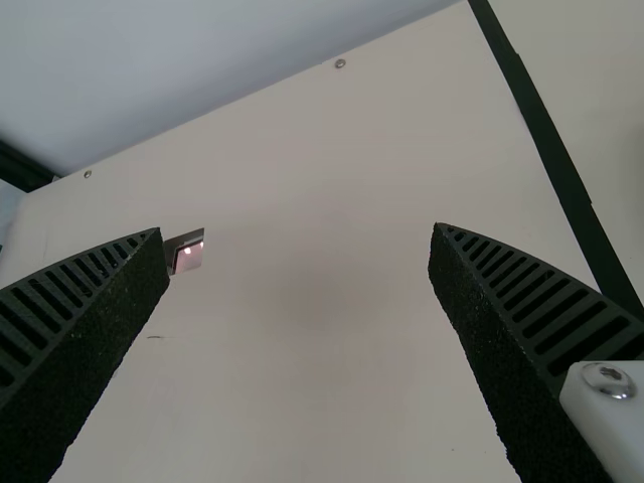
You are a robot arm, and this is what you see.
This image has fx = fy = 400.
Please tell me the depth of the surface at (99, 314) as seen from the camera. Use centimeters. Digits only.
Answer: 8.6
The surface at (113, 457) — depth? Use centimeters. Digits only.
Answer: 37.7
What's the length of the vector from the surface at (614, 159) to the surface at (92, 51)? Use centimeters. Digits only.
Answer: 61.8
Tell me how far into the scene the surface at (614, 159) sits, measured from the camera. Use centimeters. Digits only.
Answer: 30.3
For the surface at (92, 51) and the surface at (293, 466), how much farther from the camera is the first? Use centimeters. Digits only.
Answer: 22.6
